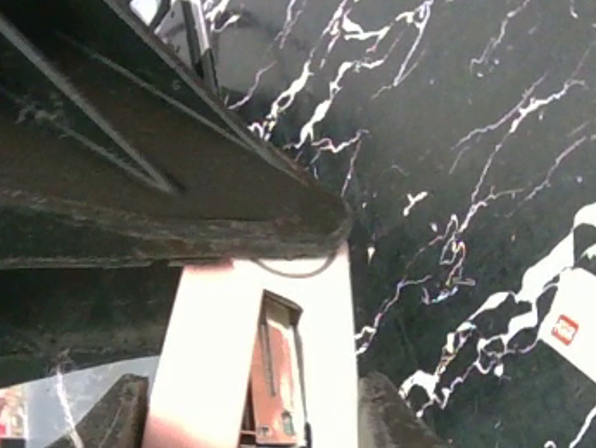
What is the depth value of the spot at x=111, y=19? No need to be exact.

~15 centimeters

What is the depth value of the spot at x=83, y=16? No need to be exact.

~15 centimeters

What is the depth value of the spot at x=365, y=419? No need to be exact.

~12 centimeters

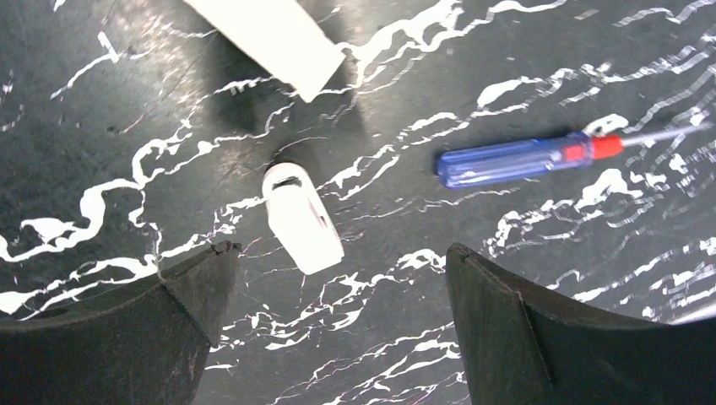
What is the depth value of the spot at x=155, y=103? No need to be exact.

~18 centimeters

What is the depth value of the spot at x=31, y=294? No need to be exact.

~22 centimeters

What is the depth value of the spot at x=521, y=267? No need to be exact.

~30 centimeters

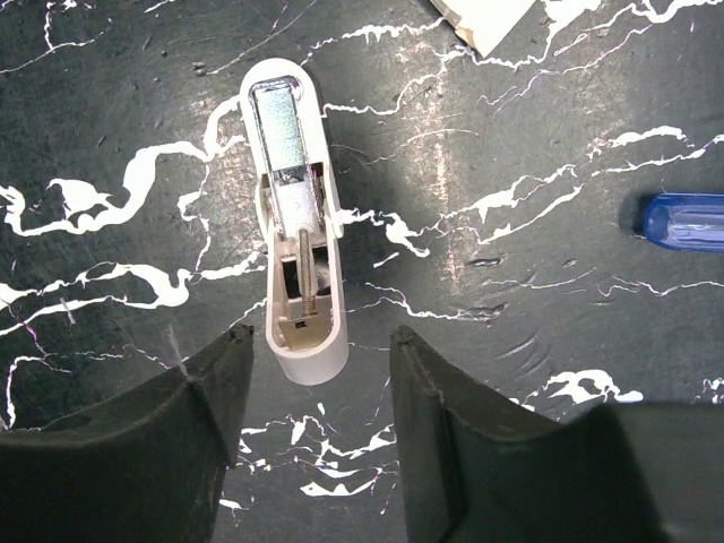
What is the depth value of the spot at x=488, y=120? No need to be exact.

~18 centimeters

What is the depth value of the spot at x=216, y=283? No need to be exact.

~20 centimeters

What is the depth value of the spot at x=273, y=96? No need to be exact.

~17 centimeters

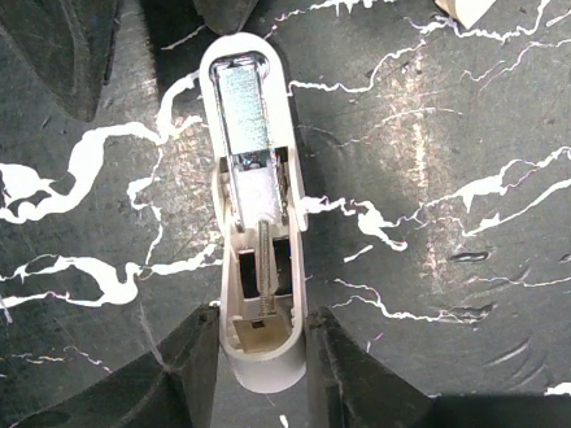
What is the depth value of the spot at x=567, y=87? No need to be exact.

~19 centimeters

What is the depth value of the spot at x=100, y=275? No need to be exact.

~21 centimeters

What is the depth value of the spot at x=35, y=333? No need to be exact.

~22 centimeters

